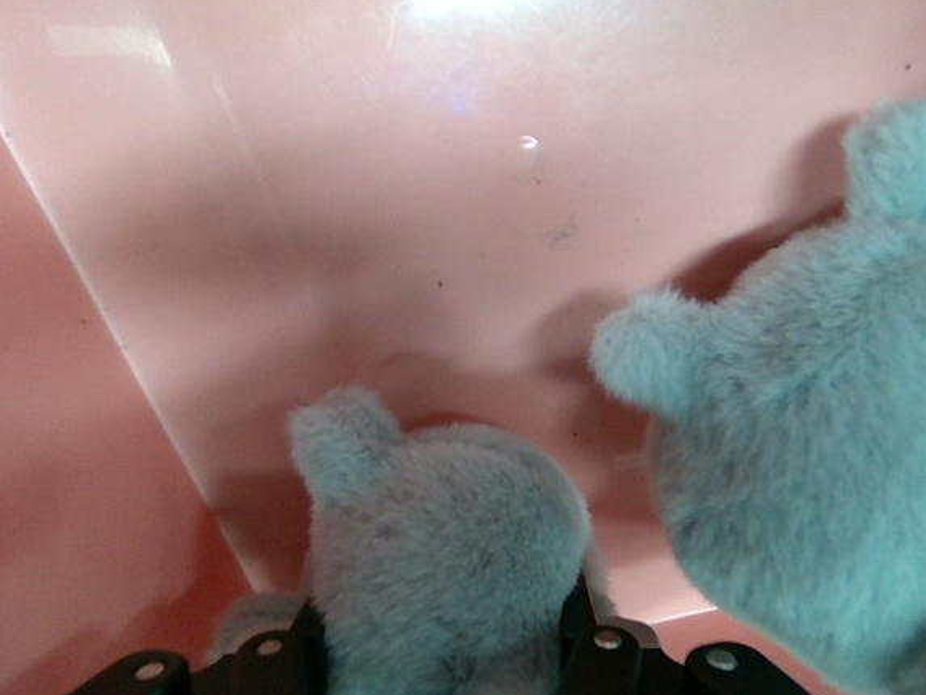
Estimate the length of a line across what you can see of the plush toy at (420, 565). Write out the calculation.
Actual size ≈ 6.0 cm
Opposite edges: (308, 574), (590, 552)
Size in the image = sqrt((590 - 308)^2 + (574 - 552)^2) = 283 px
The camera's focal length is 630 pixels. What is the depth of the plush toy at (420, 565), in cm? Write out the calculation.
Distance from the camera = focal length * actual size / size in the image = 630 * 6.0 / 283 = 13.4 cm
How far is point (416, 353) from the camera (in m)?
0.159
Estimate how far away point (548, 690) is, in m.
0.109
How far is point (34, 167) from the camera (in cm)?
13.7
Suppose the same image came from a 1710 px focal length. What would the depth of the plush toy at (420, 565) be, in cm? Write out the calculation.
Distance from the camera = focal length * actual size / size in the image = 1710 * 6.0 / 283 = 36.3 cm
